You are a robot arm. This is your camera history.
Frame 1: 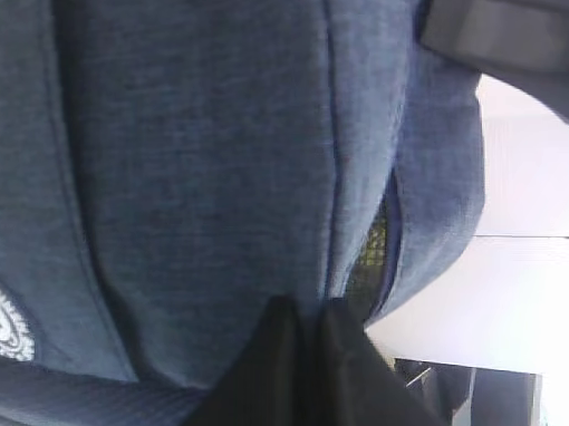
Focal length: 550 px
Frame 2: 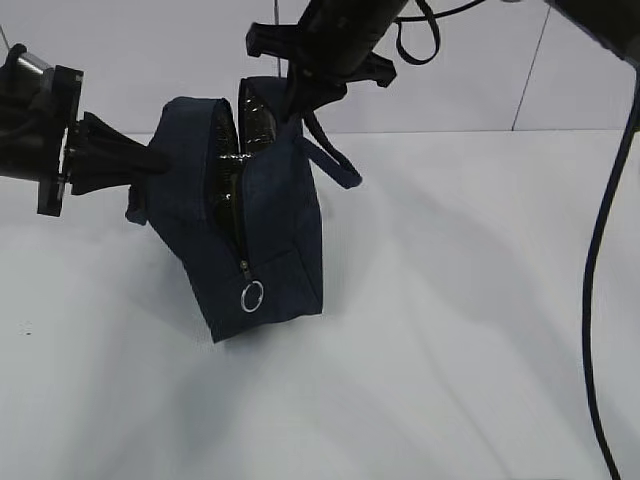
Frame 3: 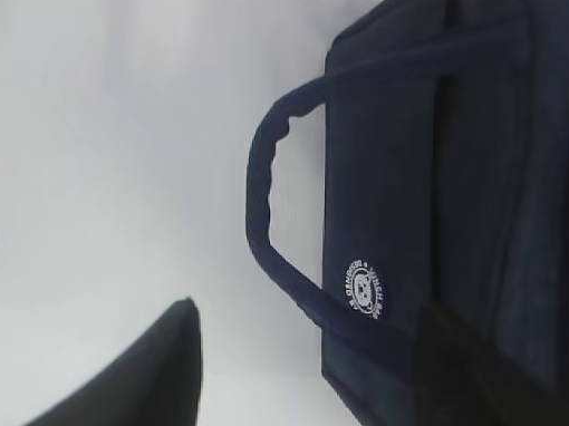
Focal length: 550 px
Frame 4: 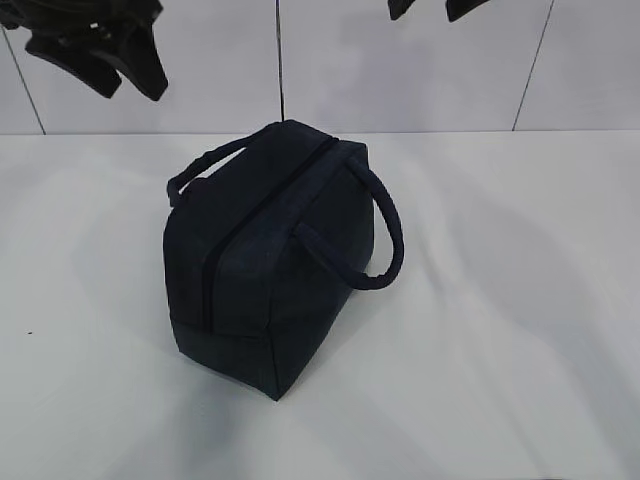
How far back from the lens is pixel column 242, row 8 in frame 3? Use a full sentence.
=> Measured from the camera, pixel column 242, row 8 in frame 3 is 0.37 meters away.
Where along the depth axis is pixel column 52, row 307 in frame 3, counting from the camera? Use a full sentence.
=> The depth of pixel column 52, row 307 in frame 3 is 0.35 meters.
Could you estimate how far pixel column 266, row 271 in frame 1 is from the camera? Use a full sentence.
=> The depth of pixel column 266, row 271 in frame 1 is 0.12 meters.
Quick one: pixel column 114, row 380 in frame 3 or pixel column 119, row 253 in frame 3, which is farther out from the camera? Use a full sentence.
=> In terms of distance to the camera, between pixel column 119, row 253 in frame 3 and pixel column 114, row 380 in frame 3 the larger belongs to pixel column 119, row 253 in frame 3.
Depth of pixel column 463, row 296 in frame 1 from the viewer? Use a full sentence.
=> The camera is separated from pixel column 463, row 296 in frame 1 by 1.51 meters.
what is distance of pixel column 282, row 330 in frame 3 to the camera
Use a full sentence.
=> The camera is separated from pixel column 282, row 330 in frame 3 by 0.37 meters.
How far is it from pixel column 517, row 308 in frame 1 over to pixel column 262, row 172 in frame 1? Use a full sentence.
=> Taking depth into account, pixel column 517, row 308 in frame 1 and pixel column 262, row 172 in frame 1 are 1.48 meters apart.
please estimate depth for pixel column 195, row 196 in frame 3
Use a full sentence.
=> Pixel column 195, row 196 in frame 3 has a depth from the camera of 0.36 meters.
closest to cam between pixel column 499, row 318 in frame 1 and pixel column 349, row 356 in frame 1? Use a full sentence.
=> Comparing pixel column 499, row 318 in frame 1 with pixel column 349, row 356 in frame 1, the nearer to the camera is pixel column 349, row 356 in frame 1.
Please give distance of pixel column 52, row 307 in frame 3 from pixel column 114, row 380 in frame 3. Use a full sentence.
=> The 3D distance between pixel column 52, row 307 in frame 3 and pixel column 114, row 380 in frame 3 comes to 0.29 meters.
